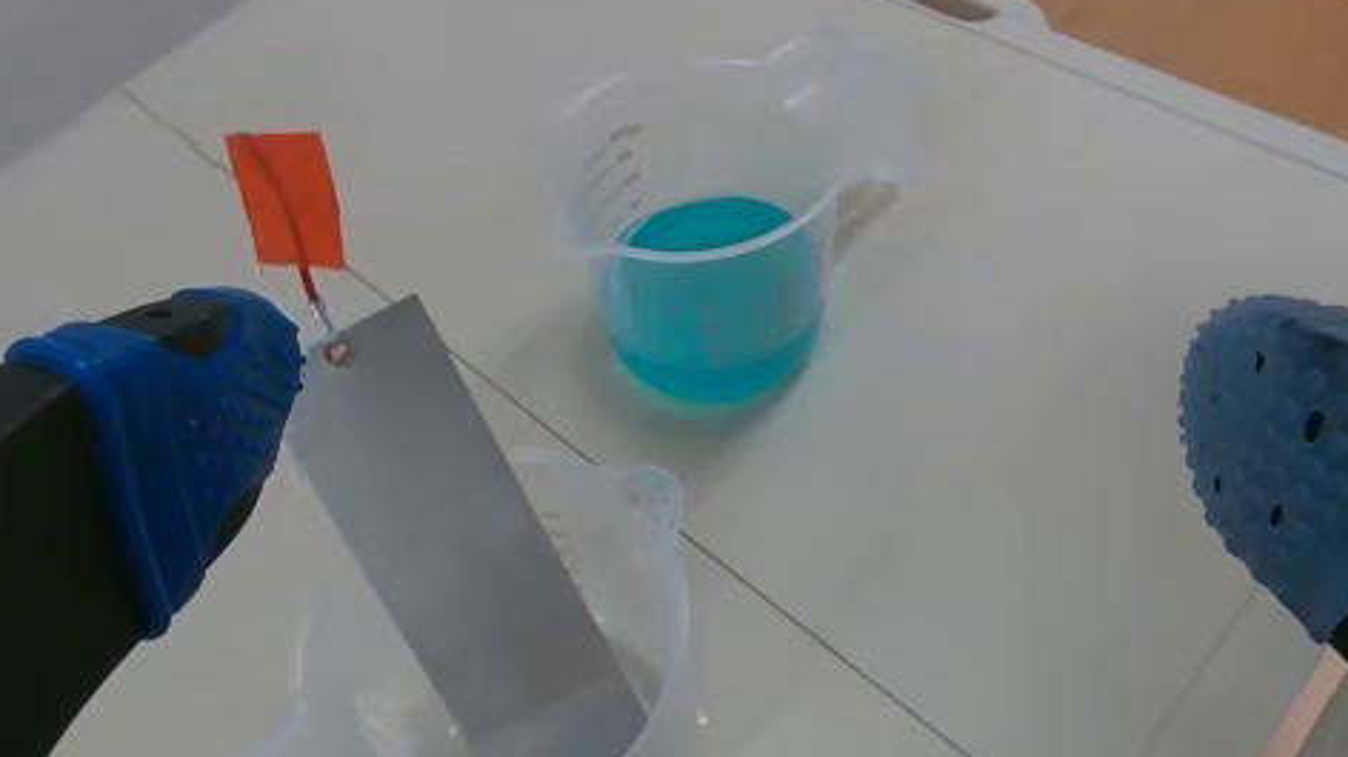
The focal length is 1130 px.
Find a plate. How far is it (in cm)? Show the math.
Pixel: (461, 572)
Edge pixels: (384, 605), (539, 519)
Span in the image = √((539 - 384)² + (605 - 519)²) = 177 px
Actual span ≈ 4.4 cm
Distance = focal length · actual span / span in the image = 1130 · 4.4 / 177 = 28.1 cm
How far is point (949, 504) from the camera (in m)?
0.348
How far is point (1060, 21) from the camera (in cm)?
81.2
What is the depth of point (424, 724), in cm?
29.5
